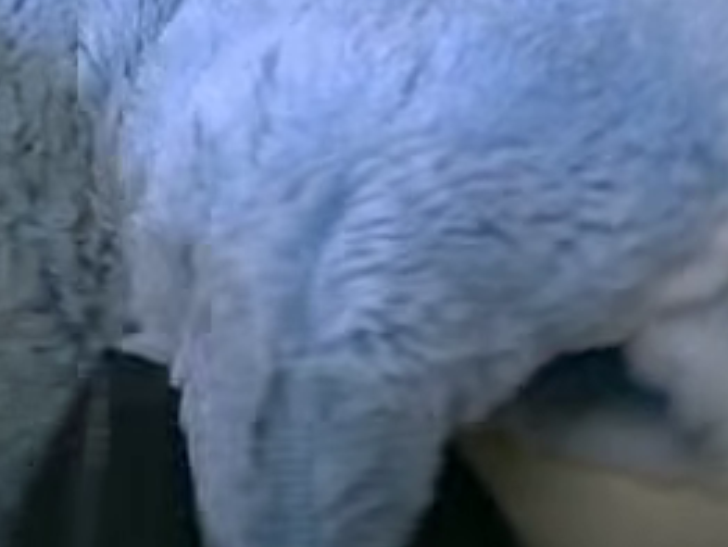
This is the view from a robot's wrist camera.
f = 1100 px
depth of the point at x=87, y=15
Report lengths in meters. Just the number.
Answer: 0.117
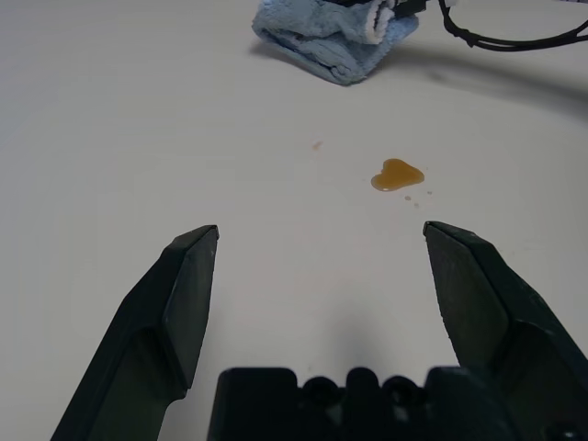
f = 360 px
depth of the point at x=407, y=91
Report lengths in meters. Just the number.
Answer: 0.380
